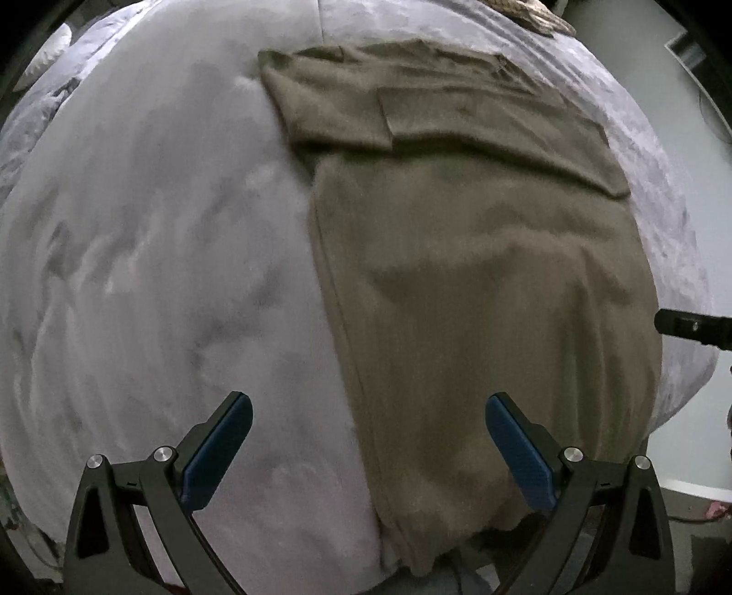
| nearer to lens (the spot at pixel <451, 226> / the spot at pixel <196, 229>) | the spot at pixel <196, 229> |
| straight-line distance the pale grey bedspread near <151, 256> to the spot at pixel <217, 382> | 9.6 centimeters |
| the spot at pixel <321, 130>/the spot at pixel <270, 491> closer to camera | the spot at pixel <270, 491> |
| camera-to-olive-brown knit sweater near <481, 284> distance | 18.7 centimeters |
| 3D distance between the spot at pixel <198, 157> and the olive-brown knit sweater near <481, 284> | 22.7 centimeters |
